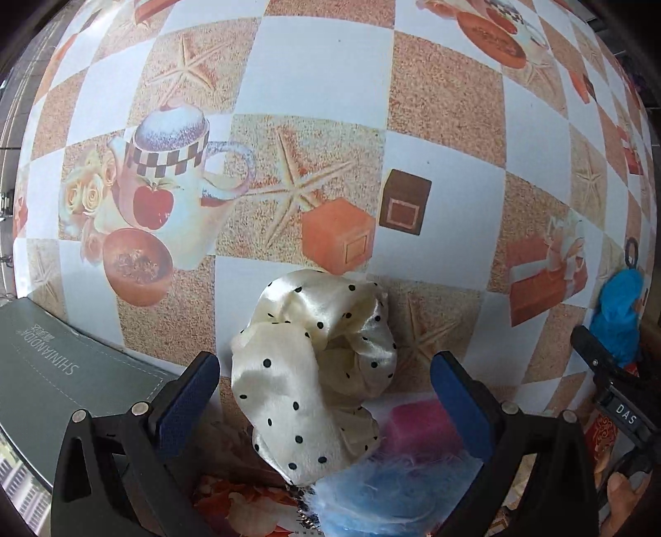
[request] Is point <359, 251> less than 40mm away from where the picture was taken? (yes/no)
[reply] No.
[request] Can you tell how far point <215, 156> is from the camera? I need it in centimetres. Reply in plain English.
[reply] In this image, the depth of point <215, 156> is roughly 9.1cm.
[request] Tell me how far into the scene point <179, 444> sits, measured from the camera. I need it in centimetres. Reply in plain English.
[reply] The depth of point <179, 444> is 6.6cm.
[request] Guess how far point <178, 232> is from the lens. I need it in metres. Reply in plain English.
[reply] The distance from the camera to point <178, 232> is 0.100m.
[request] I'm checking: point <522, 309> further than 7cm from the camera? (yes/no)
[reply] Yes.
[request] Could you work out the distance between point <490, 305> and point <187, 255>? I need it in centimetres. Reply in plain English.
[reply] Going straight from point <490, 305> to point <187, 255> covers 15.1cm.
